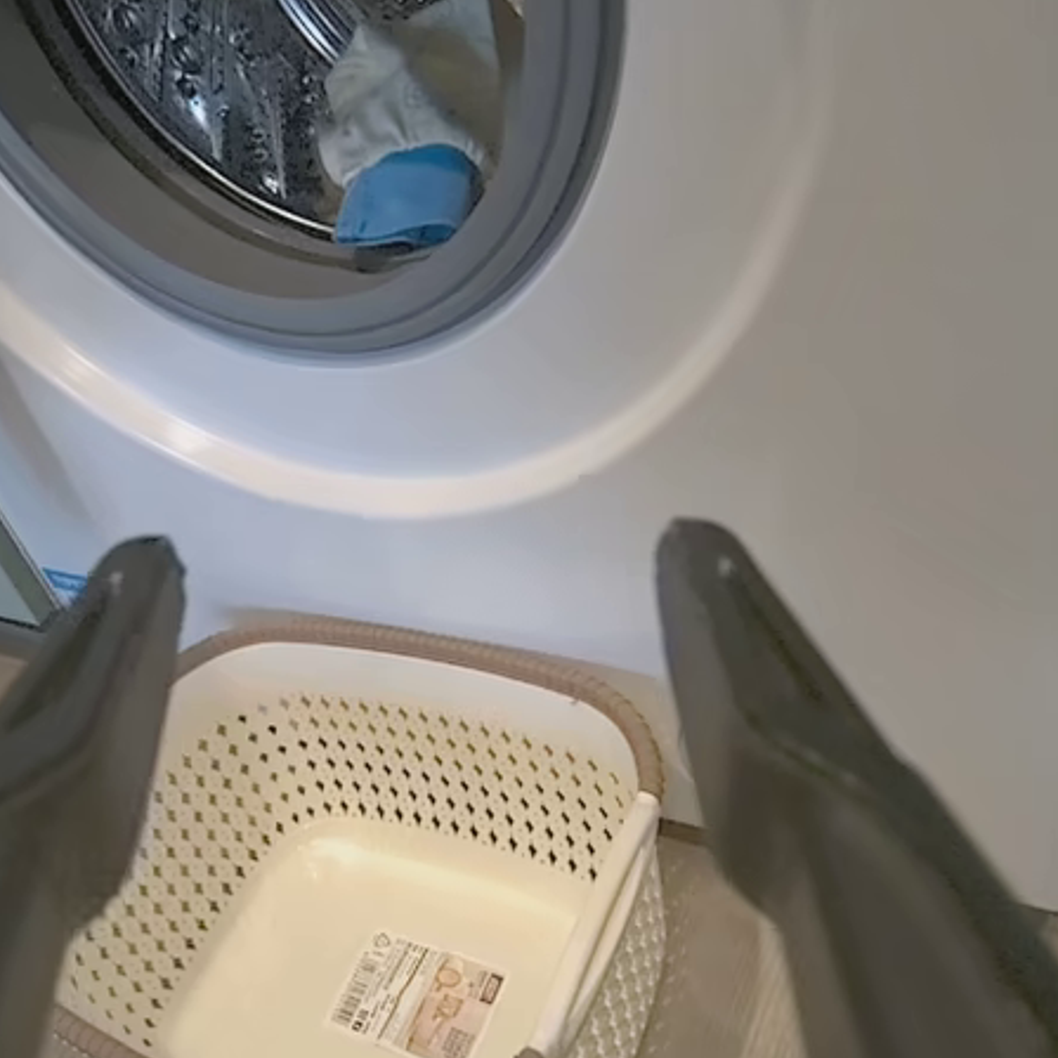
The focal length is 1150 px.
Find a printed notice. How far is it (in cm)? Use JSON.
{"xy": [421, 993], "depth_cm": 56.9}
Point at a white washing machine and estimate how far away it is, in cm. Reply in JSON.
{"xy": [296, 272], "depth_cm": 52.2}
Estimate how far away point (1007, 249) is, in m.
0.317
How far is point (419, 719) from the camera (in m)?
0.599
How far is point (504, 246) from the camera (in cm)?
42.1
